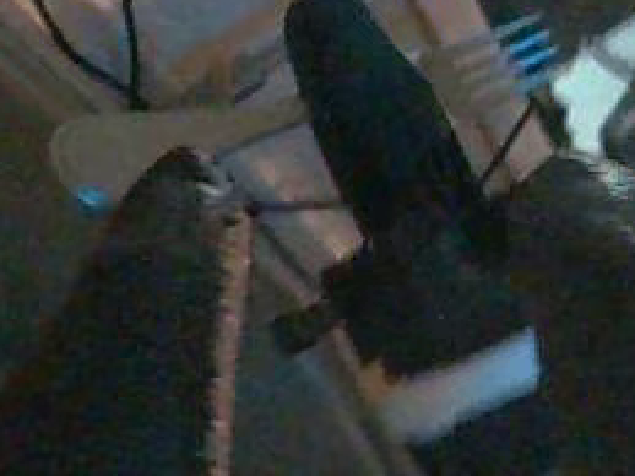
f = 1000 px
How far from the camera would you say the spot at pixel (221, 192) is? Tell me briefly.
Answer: Depth: 9.6 centimetres.
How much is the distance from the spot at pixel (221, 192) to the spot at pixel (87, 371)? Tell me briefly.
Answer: Best guess: 3.2 centimetres.
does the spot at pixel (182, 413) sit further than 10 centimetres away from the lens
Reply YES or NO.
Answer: NO
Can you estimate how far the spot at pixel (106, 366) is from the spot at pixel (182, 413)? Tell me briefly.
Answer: Roughly 0.6 centimetres.
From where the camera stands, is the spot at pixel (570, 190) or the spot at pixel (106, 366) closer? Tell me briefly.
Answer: The spot at pixel (106, 366).
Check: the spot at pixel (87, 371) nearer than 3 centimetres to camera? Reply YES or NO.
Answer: NO
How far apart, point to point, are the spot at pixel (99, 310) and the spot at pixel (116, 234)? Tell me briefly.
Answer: Best guess: 1.1 centimetres.
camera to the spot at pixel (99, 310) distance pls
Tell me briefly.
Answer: Close to 7.2 centimetres.
